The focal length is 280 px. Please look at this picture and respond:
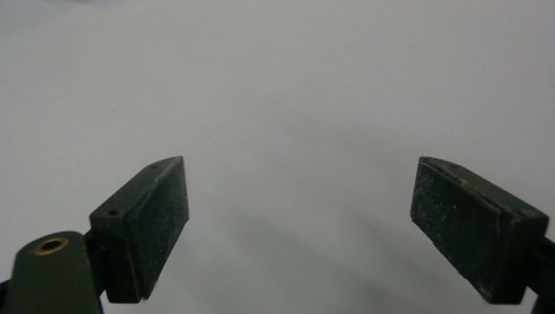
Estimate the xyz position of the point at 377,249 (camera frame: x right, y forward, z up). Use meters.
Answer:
(0.040, 0.112, -0.036)

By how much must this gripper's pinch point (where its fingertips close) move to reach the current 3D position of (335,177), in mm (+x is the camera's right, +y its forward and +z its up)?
(19, 20, -1)

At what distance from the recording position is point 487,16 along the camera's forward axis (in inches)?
7.63

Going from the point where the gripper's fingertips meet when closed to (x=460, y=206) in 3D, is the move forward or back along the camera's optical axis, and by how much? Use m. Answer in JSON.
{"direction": "back", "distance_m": 0.037}

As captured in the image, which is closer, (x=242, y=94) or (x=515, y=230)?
(x=515, y=230)

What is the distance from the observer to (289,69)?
0.178m

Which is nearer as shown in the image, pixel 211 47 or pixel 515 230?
pixel 515 230

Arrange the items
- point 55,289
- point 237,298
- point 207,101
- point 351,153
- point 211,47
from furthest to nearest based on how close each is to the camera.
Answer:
point 211,47
point 207,101
point 351,153
point 237,298
point 55,289

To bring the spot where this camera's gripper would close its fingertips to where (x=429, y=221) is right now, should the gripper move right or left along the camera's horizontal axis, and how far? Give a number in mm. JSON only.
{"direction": "right", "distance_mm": 38}

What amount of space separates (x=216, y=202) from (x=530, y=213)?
108 millimetres

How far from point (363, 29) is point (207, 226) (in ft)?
0.547

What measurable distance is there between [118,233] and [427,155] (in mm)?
131

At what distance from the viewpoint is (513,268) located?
0.213 feet

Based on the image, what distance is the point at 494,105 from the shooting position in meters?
0.149

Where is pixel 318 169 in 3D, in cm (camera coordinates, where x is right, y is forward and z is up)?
(2.0, 13.5, -0.6)

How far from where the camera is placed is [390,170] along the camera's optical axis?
0.433ft

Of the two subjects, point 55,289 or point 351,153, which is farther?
point 351,153

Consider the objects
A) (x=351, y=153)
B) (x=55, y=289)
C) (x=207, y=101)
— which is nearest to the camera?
(x=55, y=289)

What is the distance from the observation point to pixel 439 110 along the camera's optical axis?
0.150 meters

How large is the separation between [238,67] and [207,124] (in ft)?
0.164

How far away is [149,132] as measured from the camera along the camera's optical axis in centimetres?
15.8

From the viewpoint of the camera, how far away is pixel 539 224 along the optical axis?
2.44 inches

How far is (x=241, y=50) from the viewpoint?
0.194m

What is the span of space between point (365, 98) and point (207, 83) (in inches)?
3.77

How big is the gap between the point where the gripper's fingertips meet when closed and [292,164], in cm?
2.6

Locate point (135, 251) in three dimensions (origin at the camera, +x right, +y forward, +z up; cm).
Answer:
(-3.3, 6.6, -2.2)

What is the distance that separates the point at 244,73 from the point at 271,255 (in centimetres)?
11.5
